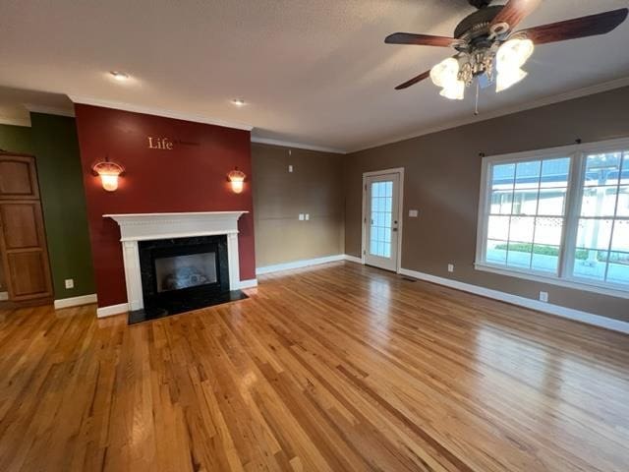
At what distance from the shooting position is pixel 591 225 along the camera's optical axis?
290cm

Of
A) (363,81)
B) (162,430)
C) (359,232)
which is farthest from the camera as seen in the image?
(359,232)

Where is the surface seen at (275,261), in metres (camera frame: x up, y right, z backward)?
(-0.52, -0.81, -5.35)

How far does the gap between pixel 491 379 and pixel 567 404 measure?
43cm

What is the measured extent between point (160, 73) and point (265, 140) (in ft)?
8.48

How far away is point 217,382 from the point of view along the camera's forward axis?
6.69ft

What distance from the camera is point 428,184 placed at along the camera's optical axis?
4438 millimetres

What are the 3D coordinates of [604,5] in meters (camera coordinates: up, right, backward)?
(1.47, 1.85, -1.63)

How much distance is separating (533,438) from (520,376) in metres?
0.66

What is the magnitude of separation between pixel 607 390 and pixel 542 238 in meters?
1.92

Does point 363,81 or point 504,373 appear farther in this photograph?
point 363,81

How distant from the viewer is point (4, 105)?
314 cm

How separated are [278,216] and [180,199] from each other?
2016mm

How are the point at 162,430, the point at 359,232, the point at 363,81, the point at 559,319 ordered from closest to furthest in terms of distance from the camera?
the point at 162,430, the point at 363,81, the point at 559,319, the point at 359,232

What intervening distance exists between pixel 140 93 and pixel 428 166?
167 inches

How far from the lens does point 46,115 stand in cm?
331

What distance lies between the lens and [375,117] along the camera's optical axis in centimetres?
369

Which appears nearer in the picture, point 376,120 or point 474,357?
point 474,357

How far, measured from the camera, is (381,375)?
210cm

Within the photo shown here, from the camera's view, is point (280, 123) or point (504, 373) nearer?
point (504, 373)

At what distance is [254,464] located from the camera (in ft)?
4.53

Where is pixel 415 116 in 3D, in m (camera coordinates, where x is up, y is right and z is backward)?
(1.72, 1.45, -3.68)

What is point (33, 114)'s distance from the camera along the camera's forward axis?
324cm
